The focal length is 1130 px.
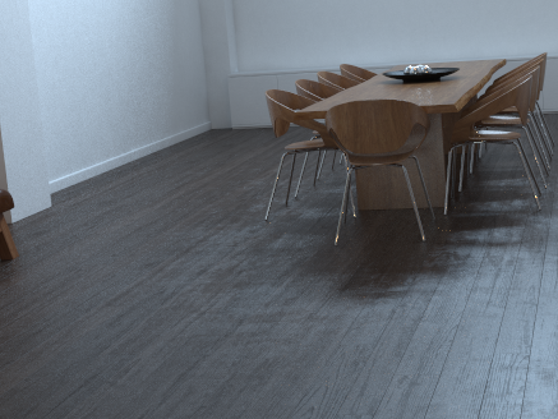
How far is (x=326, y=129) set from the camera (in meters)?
7.24

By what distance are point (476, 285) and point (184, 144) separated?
6.87 meters

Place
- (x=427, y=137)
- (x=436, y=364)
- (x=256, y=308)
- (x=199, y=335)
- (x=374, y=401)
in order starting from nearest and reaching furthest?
(x=374, y=401) → (x=436, y=364) → (x=199, y=335) → (x=256, y=308) → (x=427, y=137)

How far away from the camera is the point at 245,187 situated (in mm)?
8909

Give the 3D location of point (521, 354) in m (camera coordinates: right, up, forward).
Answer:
(0.94, -0.56, 4.35)

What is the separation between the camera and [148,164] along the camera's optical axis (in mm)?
10691

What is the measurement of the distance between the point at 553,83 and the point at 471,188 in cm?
442

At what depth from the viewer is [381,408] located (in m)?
3.96

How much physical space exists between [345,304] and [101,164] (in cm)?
545

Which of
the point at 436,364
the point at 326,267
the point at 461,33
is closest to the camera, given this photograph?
the point at 436,364

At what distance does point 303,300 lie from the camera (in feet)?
17.9

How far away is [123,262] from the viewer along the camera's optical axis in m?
6.65

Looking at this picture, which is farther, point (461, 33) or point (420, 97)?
point (461, 33)

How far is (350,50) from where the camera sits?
12.9 meters

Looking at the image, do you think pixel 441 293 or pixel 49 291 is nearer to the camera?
pixel 441 293

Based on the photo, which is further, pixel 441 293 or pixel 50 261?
pixel 50 261

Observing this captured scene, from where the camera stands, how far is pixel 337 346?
469 cm

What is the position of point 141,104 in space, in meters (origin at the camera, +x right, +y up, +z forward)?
(-1.34, 1.04, 11.29)

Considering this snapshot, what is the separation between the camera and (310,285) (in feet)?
18.8

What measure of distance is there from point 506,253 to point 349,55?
23.8 feet

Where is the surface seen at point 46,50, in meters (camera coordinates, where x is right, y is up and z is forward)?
(-1.88, 1.30, 9.44)

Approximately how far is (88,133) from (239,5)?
12.0ft

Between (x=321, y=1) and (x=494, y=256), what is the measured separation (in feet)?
24.5
